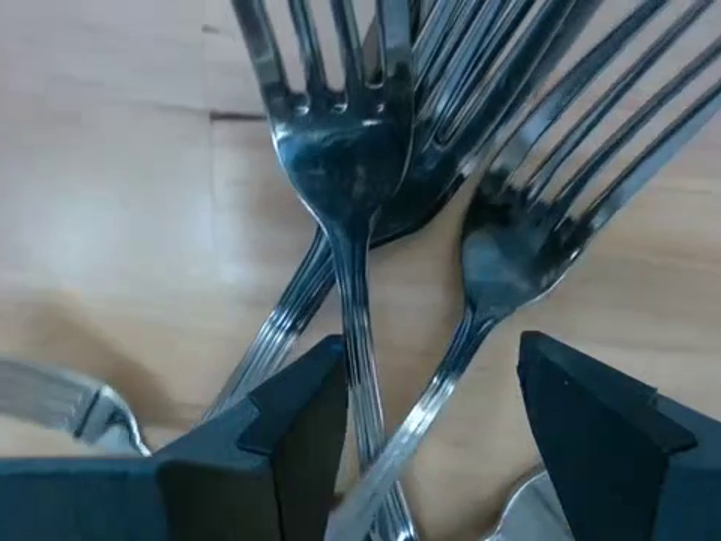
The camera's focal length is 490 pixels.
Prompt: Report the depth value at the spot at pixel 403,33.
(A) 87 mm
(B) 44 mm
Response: (A)

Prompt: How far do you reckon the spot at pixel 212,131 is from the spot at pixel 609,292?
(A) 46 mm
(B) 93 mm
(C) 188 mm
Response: (B)

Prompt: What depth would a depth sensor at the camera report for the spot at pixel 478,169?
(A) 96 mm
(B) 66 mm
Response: (A)

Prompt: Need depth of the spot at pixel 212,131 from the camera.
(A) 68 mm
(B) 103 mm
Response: (B)

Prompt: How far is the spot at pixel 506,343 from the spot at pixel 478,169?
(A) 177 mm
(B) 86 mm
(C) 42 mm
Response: (C)

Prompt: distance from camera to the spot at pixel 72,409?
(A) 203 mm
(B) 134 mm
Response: (B)

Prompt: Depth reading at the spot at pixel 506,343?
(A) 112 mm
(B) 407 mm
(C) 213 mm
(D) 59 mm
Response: (A)

